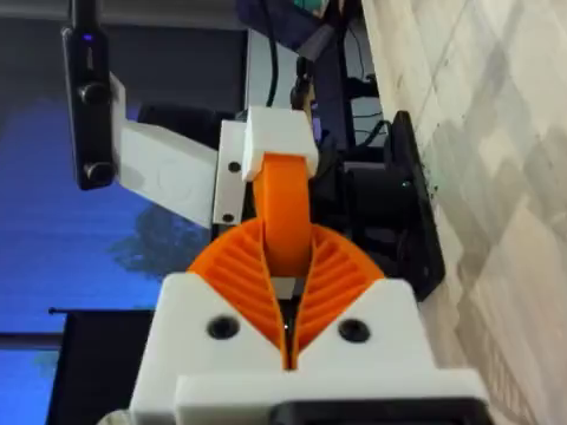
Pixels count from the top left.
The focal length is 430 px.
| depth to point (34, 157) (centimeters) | 219.8 |
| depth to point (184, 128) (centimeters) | 34.0 |
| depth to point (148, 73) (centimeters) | 239.4 |
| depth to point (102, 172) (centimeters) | 31.1 |
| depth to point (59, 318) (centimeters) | 193.3 |
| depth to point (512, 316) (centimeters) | 28.2 |
